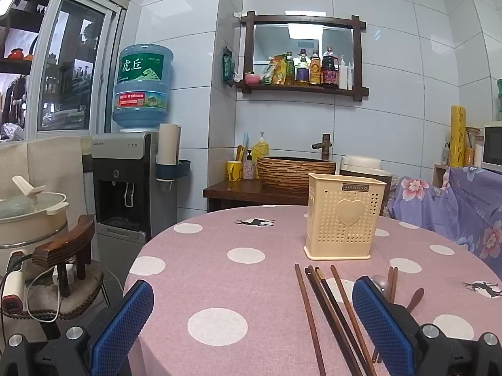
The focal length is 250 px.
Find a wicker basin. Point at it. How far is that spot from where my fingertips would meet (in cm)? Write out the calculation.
Where the fingertips would meet: pixel (252, 274), depth: about 13.1 cm
Wicker basin: pixel (280, 173), depth: about 106.4 cm
Ahead = object depth - fingertip depth = 106.4 - 13.1 = 93.3 cm
Right of the fingertips: about 11.8 cm
Down from the fingertips: about -19.3 cm
Distance = sqrt(ahead^2 + right^2 + down^2) = sqrt(93.3^2 + 11.8^2 + (-19.3)^2) = 96.0 cm
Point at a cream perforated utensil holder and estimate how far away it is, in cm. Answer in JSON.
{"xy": [345, 205], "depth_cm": 42.5}
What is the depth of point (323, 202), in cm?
42.4
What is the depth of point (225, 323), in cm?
27.5
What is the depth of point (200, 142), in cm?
112.4
